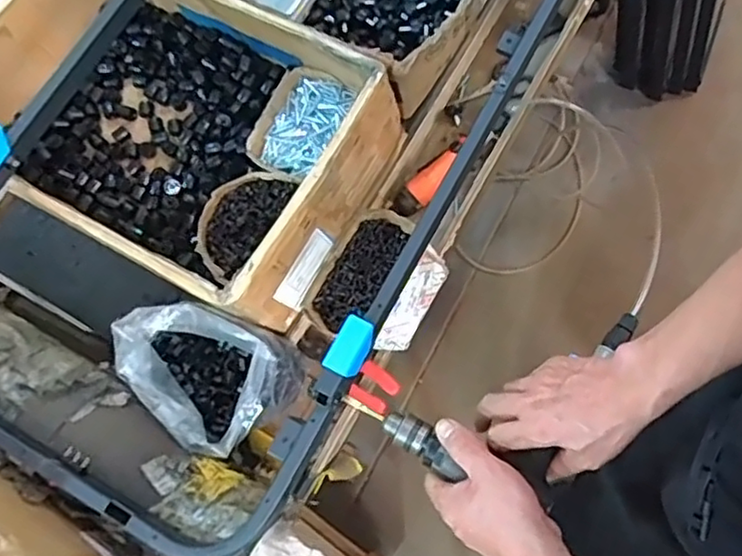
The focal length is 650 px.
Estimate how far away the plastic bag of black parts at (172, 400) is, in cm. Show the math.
Edges: (114, 369), (304, 369)
Real size ≈ 23.0 cm
Size in the image = 304 − 114 = 190 px
Depth = focal length × real size ÷ size in the image = 650 × 23.0 ÷ 190 = 78.7 cm
